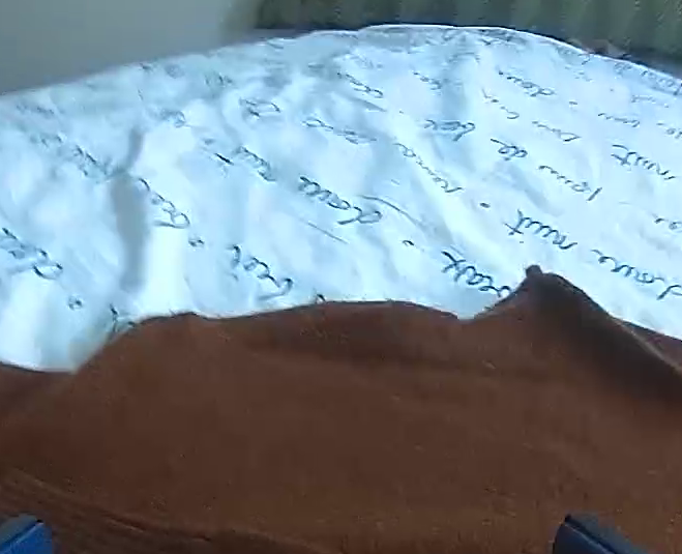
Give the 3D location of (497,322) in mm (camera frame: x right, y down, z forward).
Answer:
(55, 16, 269)

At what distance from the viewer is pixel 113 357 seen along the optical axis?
226 mm

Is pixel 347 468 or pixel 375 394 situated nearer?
pixel 347 468

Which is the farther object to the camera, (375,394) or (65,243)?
(65,243)

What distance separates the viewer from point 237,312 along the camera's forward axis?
0.275 m

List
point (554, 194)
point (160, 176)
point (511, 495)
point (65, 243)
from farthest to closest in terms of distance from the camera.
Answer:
point (554, 194) → point (160, 176) → point (65, 243) → point (511, 495)

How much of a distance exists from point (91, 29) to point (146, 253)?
2.616 ft

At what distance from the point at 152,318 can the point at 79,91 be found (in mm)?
348

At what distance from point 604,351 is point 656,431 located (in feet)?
0.120

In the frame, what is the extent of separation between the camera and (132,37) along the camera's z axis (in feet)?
3.254

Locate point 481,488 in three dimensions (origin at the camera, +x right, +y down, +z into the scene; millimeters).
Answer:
(37, 54, 195)

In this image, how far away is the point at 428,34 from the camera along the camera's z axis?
2.160 ft

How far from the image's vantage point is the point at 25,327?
0.834ft

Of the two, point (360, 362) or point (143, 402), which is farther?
point (360, 362)

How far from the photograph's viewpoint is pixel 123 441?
196mm

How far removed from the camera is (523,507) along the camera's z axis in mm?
190

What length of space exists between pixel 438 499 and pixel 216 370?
80mm

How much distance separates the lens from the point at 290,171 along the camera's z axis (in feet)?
1.234

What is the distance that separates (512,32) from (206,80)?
0.292 meters

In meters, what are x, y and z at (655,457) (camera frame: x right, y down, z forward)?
(0.096, 0.053, 0.217)

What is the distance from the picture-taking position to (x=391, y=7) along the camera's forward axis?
0.984m

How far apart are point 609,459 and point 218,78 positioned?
442mm

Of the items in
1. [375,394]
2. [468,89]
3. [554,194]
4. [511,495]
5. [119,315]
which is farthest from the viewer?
[468,89]
